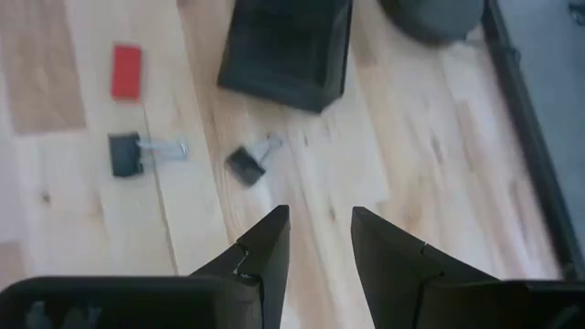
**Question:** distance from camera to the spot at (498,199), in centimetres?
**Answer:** about 36.8 cm

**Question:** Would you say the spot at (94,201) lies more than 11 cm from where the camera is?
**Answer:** yes

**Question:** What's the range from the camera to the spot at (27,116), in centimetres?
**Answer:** about 22.1 cm

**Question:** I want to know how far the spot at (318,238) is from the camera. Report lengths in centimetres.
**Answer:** about 28.1 cm

